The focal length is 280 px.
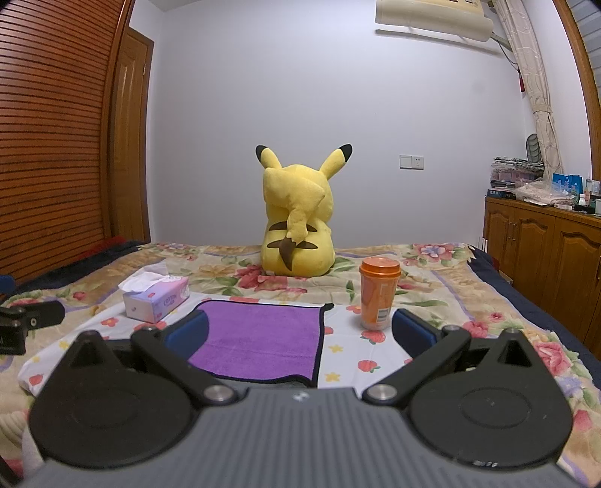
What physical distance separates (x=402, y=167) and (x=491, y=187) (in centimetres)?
72.1

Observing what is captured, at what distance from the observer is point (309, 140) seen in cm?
178.2

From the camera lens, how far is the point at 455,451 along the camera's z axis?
0.03 meters

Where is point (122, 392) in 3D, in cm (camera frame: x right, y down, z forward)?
(-4.2, 3.4, 4.8)

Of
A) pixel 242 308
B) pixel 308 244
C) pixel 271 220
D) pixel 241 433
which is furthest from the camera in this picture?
pixel 271 220

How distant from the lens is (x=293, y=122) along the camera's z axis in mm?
1762

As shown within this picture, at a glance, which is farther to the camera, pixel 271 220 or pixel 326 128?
pixel 326 128

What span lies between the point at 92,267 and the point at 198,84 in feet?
5.35

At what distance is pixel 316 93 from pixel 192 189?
1.14 metres

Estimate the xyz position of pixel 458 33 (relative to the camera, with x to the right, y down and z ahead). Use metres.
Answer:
(1.163, -1.594, 1.365)

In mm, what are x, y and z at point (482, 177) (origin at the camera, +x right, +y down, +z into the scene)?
(1309, -501, 1669)

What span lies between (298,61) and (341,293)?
1.70 metres

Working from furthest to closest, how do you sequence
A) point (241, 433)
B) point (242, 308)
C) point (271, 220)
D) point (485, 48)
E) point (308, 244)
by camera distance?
point (485, 48), point (271, 220), point (308, 244), point (242, 308), point (241, 433)

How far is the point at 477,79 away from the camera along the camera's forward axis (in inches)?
58.99

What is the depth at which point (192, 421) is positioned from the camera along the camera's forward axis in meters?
0.04

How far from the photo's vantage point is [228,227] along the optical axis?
77.90 inches

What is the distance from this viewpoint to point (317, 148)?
1.79 m

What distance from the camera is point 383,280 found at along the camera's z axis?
0.50 meters

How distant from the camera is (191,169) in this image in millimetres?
1907

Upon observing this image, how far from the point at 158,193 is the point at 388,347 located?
2086mm

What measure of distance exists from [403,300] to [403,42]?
1.89 meters

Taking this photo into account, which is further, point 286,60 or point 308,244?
point 286,60

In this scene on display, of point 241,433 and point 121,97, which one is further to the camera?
point 121,97
